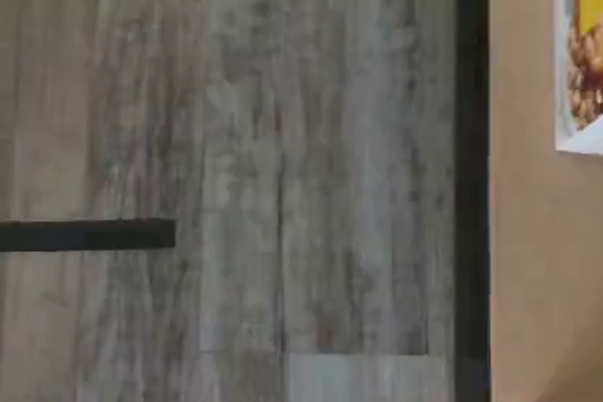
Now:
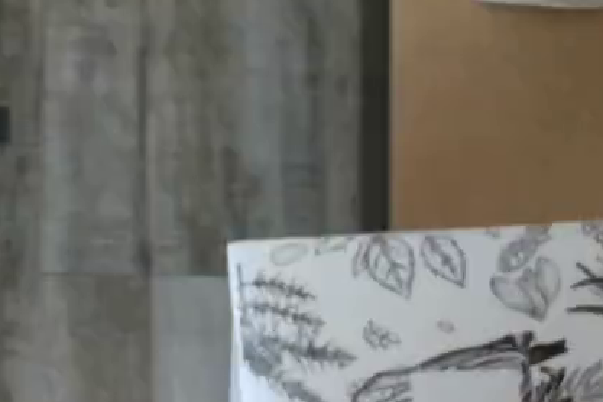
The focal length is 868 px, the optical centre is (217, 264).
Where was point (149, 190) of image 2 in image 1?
[285, 285]
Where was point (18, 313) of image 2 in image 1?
[180, 382]
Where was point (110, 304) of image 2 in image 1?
[254, 377]
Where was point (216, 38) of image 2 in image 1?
[338, 165]
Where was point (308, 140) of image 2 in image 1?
[413, 247]
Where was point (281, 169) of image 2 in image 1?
[391, 270]
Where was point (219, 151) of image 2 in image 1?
[340, 254]
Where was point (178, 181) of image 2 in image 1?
[308, 278]
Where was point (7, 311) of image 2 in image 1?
[172, 381]
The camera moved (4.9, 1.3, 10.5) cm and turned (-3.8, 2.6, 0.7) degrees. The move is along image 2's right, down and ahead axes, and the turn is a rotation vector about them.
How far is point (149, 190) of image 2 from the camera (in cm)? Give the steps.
Match in image 1: (285, 285)
Lens distortion: small
Without the rotation = (285, 285) rotated by (3.8, -2.6, -0.7) degrees = (245, 227)
Shift in x = 245 − 149 = 96 px
Pixels from centre = 245 − 217 = 28 px
Depth = (focal length × move right − pixels from centre × move ahead) / shift = (868 × 4.9 − 28 × 10.5) / 96 = (4253.2 − 294) / 96 = 3959.2 / 96 = 41.2 cm
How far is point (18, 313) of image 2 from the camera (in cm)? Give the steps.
Match in image 1: (180, 382)
Lens distortion: small
Without the rotation = (180, 382) rotated by (3.8, -2.6, -0.7) degrees = (142, 325)
Shift in x = 142 − 18 = 124 px
Pixels from centre = 142 − 217 = -75 px
Depth = (focal length × move right − pixels from centre × move ahead) / shift = (868 × 4.9 − (-75) × 10.5) / 124 = (4253.2 − (-787.5)) / 124 = 5040.7 / 124 = 40.7 cm
